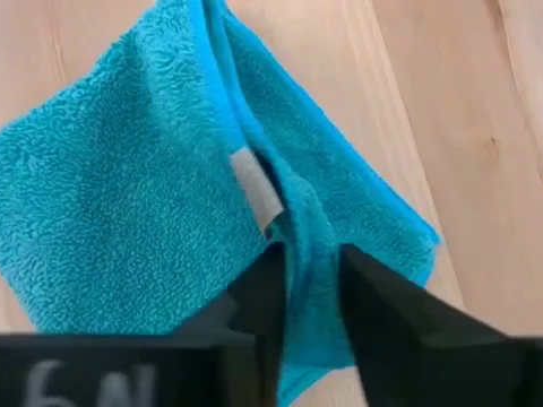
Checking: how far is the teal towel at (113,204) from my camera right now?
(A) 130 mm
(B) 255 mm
A
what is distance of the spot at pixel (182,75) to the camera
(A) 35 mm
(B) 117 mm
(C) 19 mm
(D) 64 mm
B
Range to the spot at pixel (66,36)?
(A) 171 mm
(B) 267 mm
A
